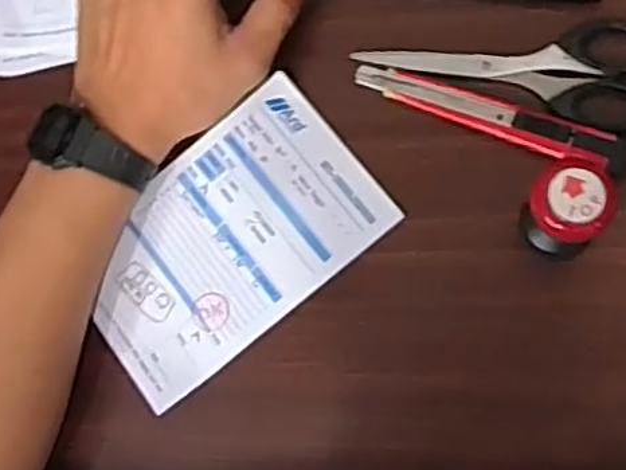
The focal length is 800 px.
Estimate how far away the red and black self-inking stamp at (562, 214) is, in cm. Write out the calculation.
Edge pixels: (568, 158), (568, 256)
Physical size: about 4.5 cm
Apparent size = 256 - 158 = 98 px
Depth = focal length * physical size / apparent size = 800 * 4.5 / 98 = 36.7 cm
